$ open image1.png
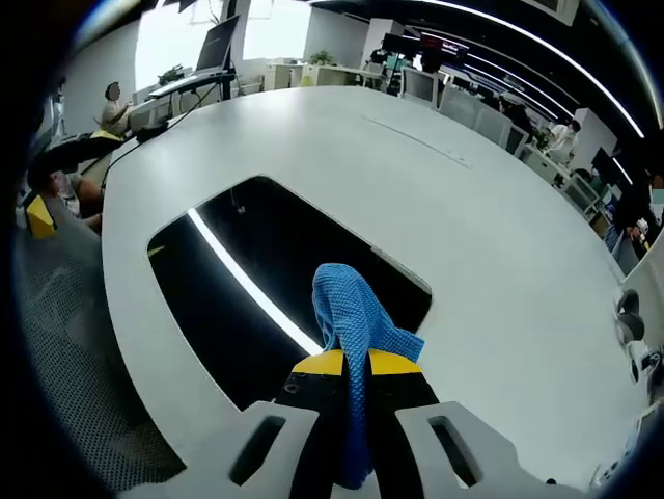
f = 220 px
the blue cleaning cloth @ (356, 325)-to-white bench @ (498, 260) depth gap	0.11 meters.
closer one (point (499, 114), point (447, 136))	Point (447, 136).
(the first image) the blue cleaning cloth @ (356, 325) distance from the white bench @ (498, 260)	0.21 meters.
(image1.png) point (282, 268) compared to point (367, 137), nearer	Point (282, 268).
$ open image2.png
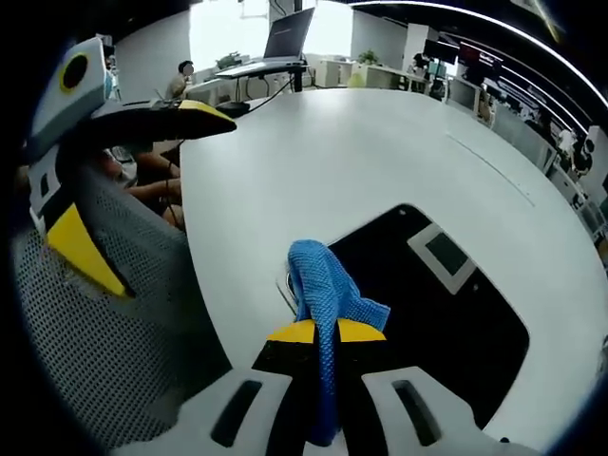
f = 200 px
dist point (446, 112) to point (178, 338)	1.02 meters.
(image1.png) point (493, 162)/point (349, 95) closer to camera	Point (493, 162).
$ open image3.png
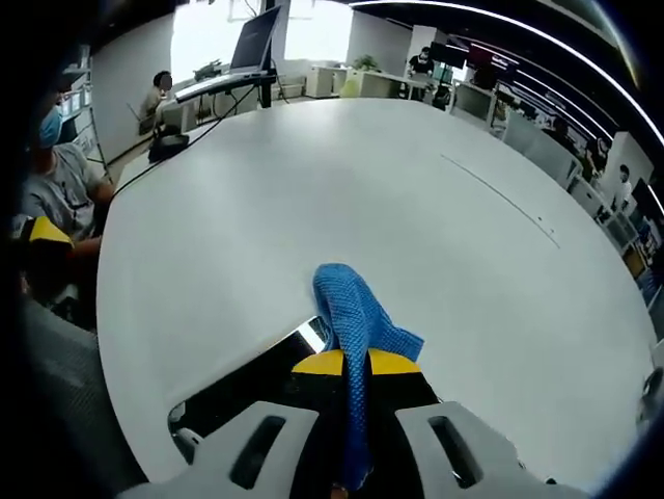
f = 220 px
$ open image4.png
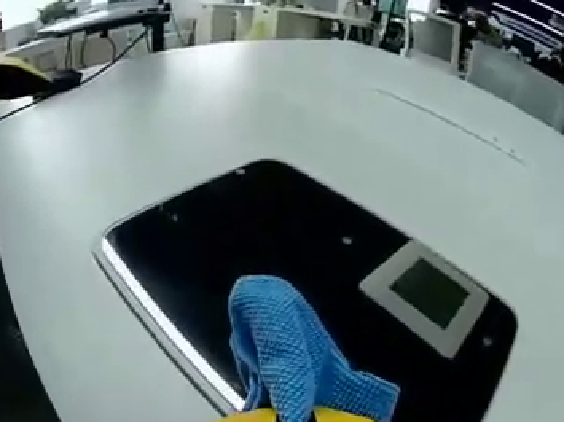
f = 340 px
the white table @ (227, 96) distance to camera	0.42 meters.
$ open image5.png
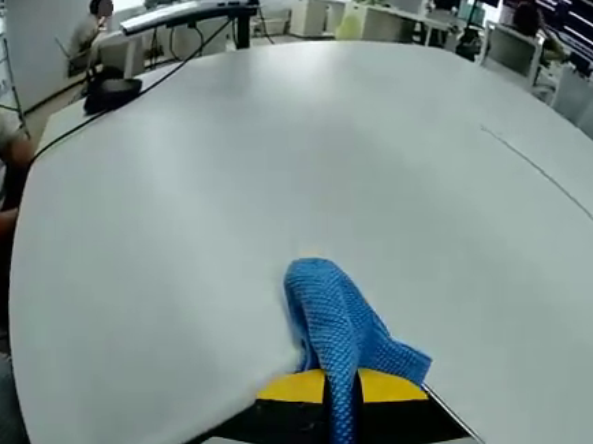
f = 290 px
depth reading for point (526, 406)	0.10 meters.
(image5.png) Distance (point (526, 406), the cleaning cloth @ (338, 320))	0.13 meters.
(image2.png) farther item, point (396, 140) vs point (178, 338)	Point (396, 140).
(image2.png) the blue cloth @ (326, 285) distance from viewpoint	0.11 meters.
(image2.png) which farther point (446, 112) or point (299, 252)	Point (446, 112).
